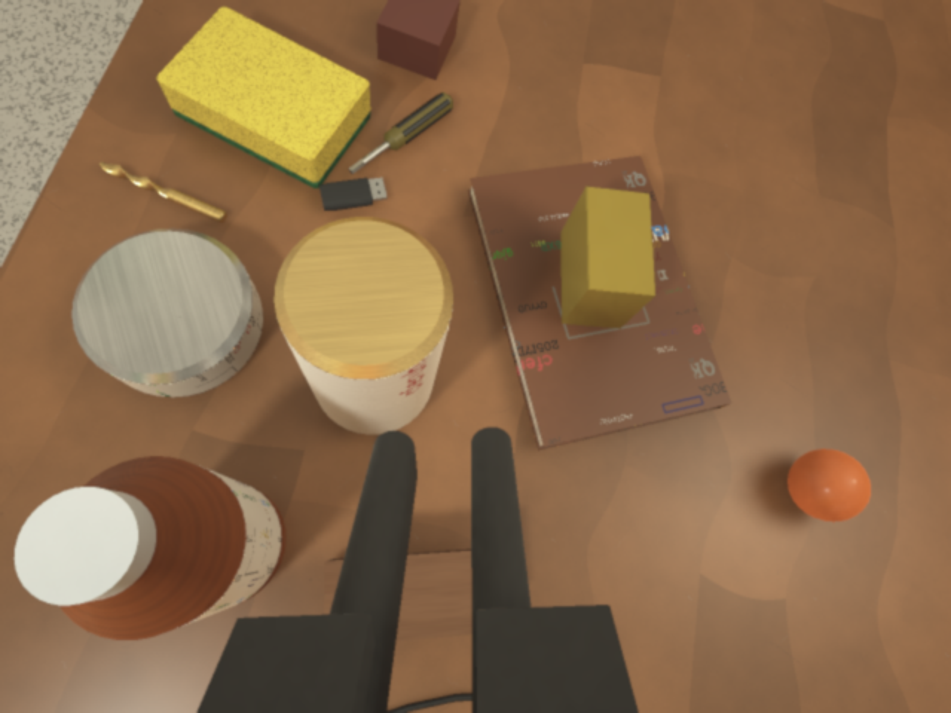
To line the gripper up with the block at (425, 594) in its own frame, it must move 118 mm down.
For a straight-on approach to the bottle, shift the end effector 85 mm left and 33 mm down.
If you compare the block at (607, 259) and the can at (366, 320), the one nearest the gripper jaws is the can.
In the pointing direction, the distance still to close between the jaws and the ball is 126 mm.
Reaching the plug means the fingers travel 64 mm left, 27 mm up and 239 mm forward.
